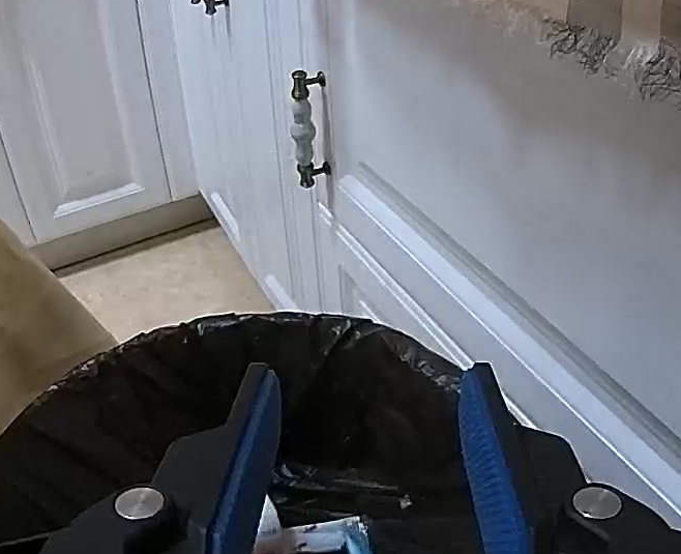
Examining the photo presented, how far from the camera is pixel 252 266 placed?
1.050 m

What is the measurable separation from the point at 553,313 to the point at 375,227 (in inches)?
8.65

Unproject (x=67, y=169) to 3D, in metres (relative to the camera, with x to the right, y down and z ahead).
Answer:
(-0.518, -0.195, 1.119)

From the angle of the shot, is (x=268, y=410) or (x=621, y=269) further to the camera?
(x=621, y=269)

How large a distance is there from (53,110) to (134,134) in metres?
0.168

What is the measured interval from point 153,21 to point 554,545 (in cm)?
112.5

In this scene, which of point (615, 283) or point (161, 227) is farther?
point (161, 227)

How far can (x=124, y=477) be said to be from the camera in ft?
1.048

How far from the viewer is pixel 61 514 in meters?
0.289

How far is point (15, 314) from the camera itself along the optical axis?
0.351m

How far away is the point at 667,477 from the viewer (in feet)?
1.059

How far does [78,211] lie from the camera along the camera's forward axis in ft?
3.877

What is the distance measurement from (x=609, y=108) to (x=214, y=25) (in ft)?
2.160

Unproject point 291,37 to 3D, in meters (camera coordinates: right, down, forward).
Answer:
(-0.049, -0.229, 0.583)

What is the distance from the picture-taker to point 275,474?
369mm

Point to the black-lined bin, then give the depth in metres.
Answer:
(37, 445), 0.291 metres

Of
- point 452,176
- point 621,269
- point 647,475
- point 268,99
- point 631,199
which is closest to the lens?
point 631,199

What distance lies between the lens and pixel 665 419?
0.308 metres
